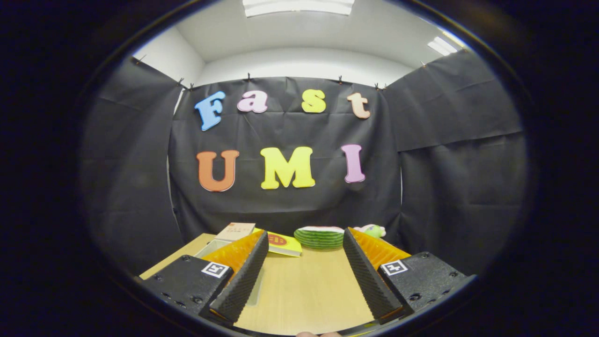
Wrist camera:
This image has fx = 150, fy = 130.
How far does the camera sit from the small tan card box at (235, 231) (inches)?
That's 26.6 in.

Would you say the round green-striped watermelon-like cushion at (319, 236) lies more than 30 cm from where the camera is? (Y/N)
Y.

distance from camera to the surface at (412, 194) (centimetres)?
81.6 cm or so.

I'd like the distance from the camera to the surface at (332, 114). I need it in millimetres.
Approximately 1021 mm.

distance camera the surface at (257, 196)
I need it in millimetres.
That's 922 mm.

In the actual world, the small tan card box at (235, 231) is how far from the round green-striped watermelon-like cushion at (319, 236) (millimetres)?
Close to 437 mm.

